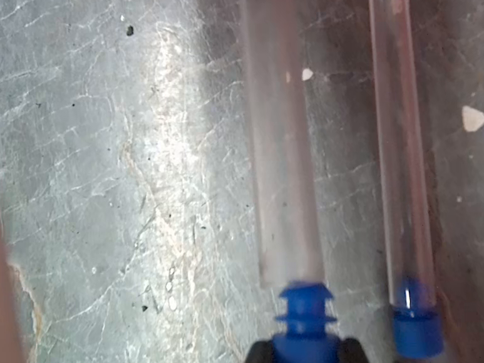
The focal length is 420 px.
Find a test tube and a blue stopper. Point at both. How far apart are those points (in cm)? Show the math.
Test tube: pixel (400, 138), depth: about 15.7 cm
Blue stopper: pixel (303, 347), depth: about 8.9 cm
Difference in the image plane: about 5.4 cm
Depth difference = 15.7 - 8.9 = 6.8 cm
Total distance = sqrt(difference in the image plane^2 + depth difference^2) = sqrt(5.4^2 + 6.8^2) = 8.7 cm
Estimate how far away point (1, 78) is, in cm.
18.2
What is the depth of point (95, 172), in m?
0.171
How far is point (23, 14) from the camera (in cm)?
18.5
